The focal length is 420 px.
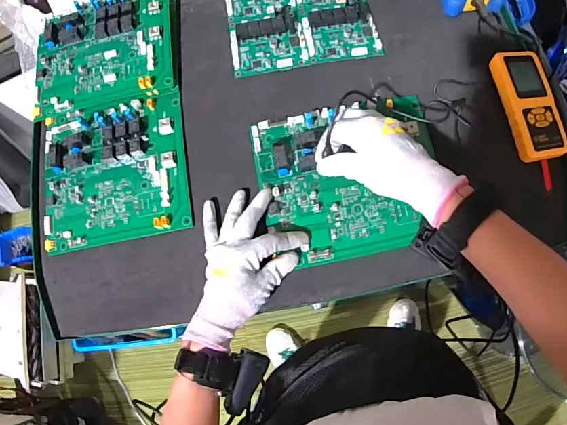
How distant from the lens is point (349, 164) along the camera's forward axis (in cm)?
37.7

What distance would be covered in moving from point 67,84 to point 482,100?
53.8 centimetres

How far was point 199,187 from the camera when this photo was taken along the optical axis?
0.47 m

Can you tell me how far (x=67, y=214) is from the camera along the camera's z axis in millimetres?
474

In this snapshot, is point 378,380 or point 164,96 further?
point 164,96

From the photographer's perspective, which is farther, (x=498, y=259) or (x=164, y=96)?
(x=164, y=96)

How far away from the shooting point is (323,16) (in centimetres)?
49.3

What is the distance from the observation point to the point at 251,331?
1277 millimetres

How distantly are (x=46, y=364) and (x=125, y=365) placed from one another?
0.37 m

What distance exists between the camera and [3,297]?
1.00m

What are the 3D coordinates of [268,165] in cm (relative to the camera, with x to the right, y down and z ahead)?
(-1.6, -5.2, 46.0)

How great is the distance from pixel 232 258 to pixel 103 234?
18.0 centimetres

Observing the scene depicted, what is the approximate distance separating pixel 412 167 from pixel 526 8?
0.45 m

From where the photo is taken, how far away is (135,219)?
0.46m

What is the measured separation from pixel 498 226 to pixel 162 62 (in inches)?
16.82

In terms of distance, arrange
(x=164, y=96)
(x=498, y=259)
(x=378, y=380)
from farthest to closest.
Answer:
(x=164, y=96), (x=378, y=380), (x=498, y=259)

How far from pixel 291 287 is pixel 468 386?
230 mm

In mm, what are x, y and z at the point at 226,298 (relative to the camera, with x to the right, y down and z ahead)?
(-55, 81, 386)

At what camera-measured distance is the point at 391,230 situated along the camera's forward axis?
441mm

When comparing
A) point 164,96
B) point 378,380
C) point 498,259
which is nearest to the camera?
point 498,259

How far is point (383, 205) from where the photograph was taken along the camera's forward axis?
44.7 centimetres

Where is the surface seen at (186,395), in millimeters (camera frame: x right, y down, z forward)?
(-90, 166, 347)
